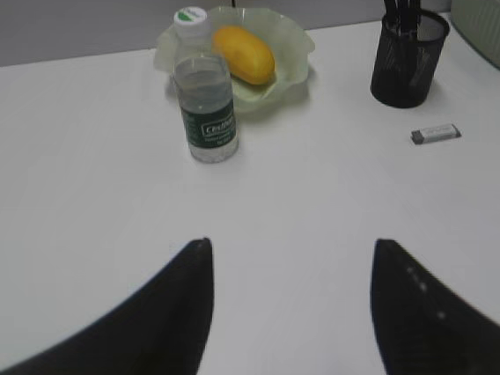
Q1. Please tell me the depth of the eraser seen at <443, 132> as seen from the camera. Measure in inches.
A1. 21.0 inches

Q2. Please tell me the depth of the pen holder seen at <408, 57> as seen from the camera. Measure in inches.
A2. 20.6 inches

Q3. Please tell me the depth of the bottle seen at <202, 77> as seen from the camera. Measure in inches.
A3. 17.1 inches

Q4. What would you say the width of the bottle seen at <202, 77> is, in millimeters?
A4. 56 millimeters

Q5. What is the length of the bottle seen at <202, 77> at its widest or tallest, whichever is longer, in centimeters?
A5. 17.4 centimeters

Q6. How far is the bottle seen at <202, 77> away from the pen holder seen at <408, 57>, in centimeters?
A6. 25.1 centimeters

